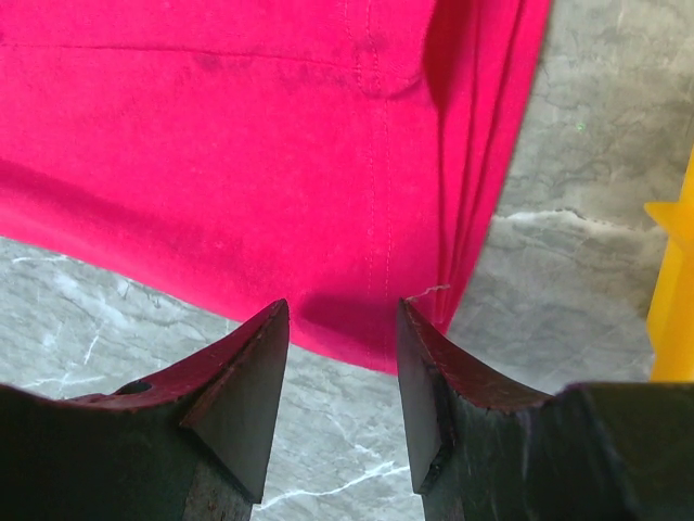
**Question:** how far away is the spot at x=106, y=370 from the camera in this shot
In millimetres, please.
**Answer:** Around 253 mm.

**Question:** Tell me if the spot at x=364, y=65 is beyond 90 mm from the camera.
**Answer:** yes

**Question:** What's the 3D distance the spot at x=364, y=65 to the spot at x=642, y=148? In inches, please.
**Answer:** Roughly 3.3 in.

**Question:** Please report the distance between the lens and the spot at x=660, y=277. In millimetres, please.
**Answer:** I'd say 132 mm.

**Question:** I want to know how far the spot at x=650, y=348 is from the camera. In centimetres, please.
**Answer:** Maybe 14.6 cm.

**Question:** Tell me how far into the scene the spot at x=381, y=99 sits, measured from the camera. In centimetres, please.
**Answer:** That's 13.1 cm.

